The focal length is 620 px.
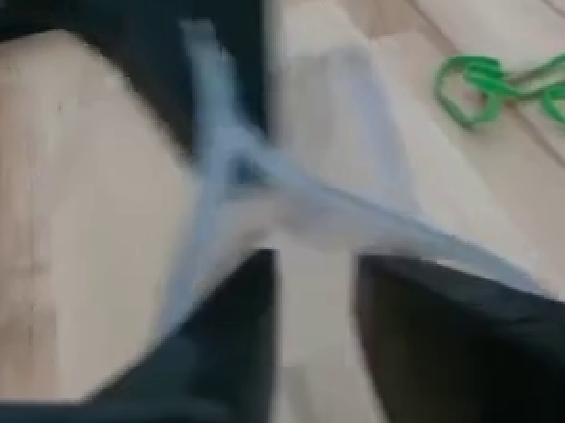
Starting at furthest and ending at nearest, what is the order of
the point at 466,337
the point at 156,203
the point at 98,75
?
the point at 98,75 > the point at 156,203 > the point at 466,337

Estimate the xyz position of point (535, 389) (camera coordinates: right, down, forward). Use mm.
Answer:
(23, 16, 58)

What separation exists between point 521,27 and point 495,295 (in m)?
0.38

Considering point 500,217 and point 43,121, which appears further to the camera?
point 43,121

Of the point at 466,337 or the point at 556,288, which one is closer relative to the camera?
the point at 466,337

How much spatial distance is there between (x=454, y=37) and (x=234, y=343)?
38.1 cm

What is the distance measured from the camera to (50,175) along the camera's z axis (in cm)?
35.7

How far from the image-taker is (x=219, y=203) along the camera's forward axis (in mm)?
83

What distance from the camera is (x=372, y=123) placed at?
0.36 metres

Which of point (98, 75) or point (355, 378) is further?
point (98, 75)

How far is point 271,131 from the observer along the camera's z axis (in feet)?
0.28

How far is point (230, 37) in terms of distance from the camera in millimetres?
85

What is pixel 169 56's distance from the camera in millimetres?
83

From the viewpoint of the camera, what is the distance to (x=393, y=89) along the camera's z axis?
1.250 ft

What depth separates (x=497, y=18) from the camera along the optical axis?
0.42m

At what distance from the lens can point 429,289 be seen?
8.1 cm

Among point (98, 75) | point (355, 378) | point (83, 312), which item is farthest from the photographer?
point (98, 75)

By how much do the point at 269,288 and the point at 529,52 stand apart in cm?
35.7

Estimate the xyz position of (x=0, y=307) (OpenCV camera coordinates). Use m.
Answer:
(-0.137, 0.046, 0.299)

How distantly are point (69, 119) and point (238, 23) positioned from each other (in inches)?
13.15

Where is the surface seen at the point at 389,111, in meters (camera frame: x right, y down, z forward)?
(0.063, -0.059, 0.366)

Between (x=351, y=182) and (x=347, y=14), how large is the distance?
6.56 inches

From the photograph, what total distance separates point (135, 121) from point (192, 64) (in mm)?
312
